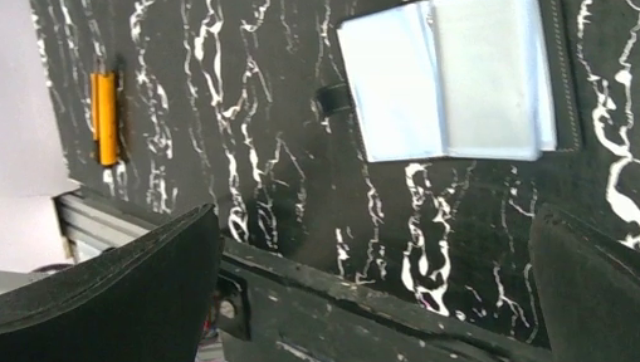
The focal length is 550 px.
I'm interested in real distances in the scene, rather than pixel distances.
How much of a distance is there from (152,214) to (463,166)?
422 mm

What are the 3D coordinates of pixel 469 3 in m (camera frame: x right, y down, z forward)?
(0.084, -0.100, 0.293)

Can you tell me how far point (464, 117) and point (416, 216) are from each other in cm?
9.4

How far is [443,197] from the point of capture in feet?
1.178

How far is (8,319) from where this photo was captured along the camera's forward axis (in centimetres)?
7.7

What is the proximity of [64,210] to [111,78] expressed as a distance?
1.014 ft

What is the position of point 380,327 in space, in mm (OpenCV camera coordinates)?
(50, 117, 445)

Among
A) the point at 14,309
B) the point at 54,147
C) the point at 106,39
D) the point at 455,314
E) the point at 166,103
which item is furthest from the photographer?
the point at 54,147

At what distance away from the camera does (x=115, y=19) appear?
1.925ft

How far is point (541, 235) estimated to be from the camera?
135 mm

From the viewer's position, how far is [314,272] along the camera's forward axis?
0.479 metres

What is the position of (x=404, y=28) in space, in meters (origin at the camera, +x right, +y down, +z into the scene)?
(0.053, -0.095, 0.332)

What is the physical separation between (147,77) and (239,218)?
0.585 feet

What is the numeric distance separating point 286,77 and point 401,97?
0.386ft

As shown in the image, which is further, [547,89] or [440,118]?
[440,118]

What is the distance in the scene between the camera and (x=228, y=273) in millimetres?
580

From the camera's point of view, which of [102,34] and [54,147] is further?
[54,147]

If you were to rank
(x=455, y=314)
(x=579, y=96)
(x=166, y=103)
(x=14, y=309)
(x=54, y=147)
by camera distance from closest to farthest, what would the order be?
(x=14, y=309) → (x=579, y=96) → (x=455, y=314) → (x=166, y=103) → (x=54, y=147)

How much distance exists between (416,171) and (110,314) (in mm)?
293

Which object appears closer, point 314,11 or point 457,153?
point 457,153

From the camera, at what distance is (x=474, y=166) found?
1.098ft

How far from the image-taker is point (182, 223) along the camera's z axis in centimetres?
12.9

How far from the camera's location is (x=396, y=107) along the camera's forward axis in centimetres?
35.3
